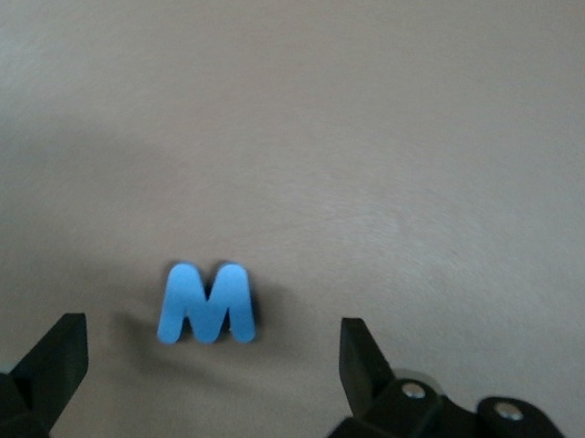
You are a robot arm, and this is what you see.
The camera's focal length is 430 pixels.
Fingertips to the blue letter: how far?

19mm

